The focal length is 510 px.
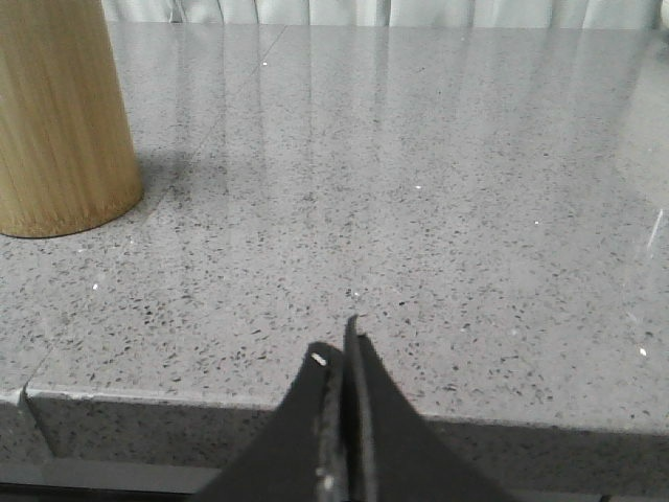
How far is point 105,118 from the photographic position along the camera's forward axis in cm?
25.7

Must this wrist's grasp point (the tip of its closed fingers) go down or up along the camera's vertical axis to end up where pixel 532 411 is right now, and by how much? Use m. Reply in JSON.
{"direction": "down", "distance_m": 0.026}

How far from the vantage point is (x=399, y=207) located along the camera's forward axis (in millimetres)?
289

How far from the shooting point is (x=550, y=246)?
25.6cm

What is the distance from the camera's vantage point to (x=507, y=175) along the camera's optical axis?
0.32m

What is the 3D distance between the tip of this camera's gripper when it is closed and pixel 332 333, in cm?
8.9

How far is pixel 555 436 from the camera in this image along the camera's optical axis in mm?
170

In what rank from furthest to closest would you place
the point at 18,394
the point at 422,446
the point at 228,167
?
the point at 228,167, the point at 18,394, the point at 422,446

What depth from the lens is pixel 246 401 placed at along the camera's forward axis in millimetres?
177

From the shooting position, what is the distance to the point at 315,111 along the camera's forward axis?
421 millimetres

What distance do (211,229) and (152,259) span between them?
36mm

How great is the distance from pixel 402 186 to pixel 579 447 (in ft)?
0.57

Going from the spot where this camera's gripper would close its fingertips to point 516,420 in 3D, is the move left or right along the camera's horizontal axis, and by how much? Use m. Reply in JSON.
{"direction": "right", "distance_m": 0.058}

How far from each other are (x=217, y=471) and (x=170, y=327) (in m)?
0.06

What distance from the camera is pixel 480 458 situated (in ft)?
0.58

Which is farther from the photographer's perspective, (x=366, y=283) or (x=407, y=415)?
(x=366, y=283)

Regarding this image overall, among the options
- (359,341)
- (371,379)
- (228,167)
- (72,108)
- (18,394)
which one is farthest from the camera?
(228,167)

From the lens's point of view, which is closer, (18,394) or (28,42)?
(18,394)

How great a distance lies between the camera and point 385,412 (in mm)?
83

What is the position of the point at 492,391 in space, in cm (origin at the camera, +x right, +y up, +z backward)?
(5.6, -5.3, -18.0)

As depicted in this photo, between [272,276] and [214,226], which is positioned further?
[214,226]

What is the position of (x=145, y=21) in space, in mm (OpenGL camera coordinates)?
(-258, 303, -724)

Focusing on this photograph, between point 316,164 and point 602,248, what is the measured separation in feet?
0.57

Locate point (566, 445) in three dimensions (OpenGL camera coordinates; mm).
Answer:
(78, -68, -172)

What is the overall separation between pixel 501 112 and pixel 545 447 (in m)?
0.31

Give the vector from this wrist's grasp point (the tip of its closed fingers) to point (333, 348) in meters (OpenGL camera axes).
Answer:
(-0.002, 0.008, 0.006)

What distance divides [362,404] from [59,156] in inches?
8.58
